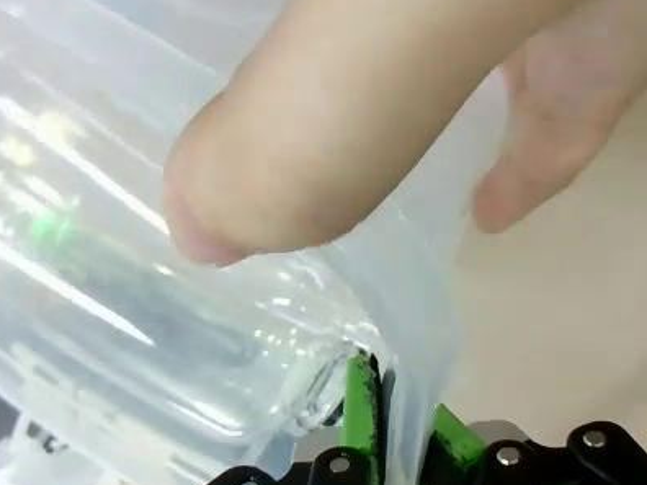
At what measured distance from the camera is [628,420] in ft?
1.224

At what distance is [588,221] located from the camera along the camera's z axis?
0.299 metres

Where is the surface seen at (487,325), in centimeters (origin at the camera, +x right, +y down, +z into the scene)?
(10.9, 5.5, 38.1)

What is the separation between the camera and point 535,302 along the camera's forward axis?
0.351m

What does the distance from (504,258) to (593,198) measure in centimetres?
7.1

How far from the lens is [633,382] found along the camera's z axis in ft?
1.150

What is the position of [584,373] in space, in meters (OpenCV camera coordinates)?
(0.175, 0.088, 0.366)

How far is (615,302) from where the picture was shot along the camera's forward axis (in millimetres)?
321

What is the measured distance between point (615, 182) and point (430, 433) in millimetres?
215

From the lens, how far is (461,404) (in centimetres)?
44.4

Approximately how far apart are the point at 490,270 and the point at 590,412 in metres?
0.143

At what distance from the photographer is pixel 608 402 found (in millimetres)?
371

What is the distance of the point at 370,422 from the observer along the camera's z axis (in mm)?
119

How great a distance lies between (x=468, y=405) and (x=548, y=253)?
0.559ft

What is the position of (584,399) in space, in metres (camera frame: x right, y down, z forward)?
(0.183, 0.111, 0.381)

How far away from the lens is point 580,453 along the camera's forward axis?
100 millimetres
